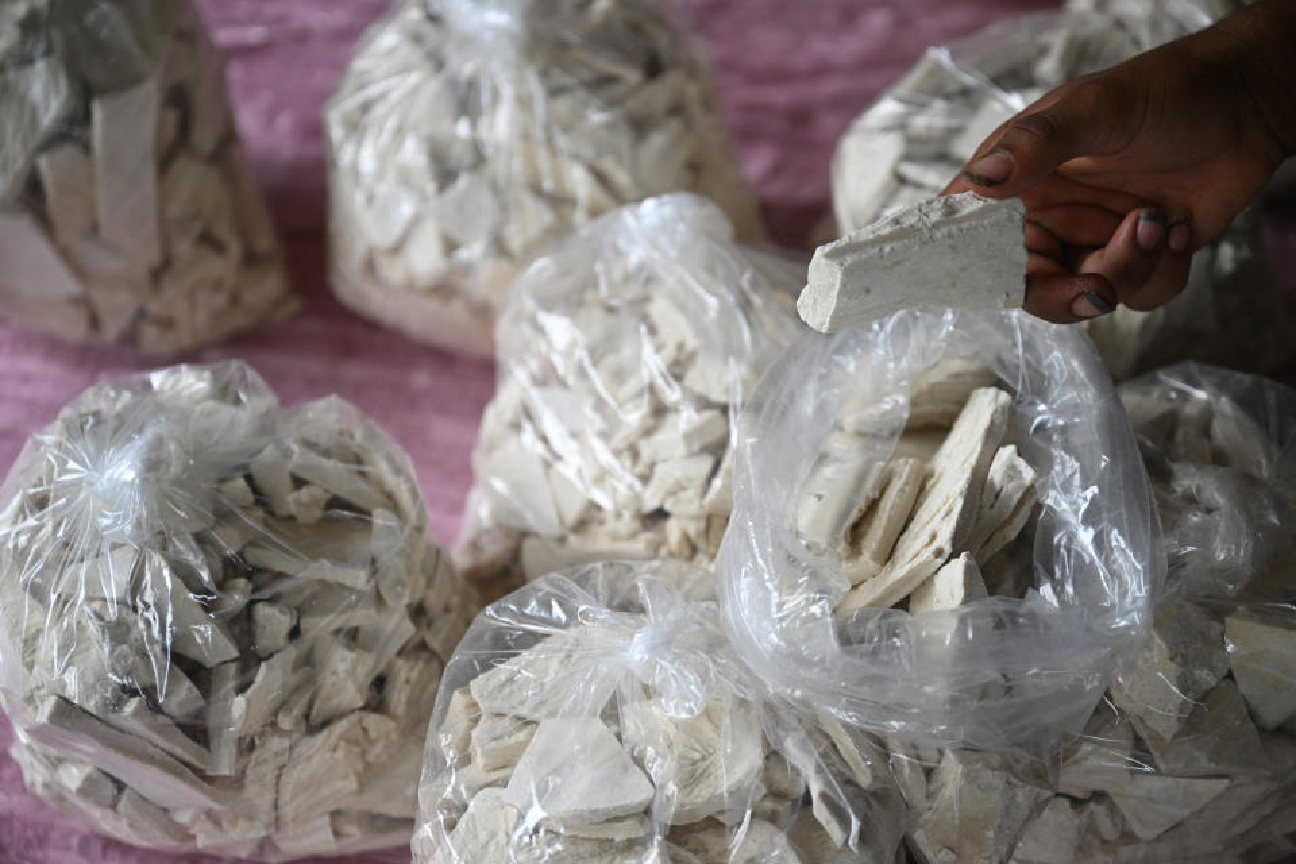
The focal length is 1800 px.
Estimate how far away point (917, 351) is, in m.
0.767
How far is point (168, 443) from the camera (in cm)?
73.3
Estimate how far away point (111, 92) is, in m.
0.904
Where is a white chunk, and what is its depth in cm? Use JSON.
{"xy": [921, 262], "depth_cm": 66.1}
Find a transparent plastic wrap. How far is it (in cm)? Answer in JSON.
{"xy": [938, 529], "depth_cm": 68.5}
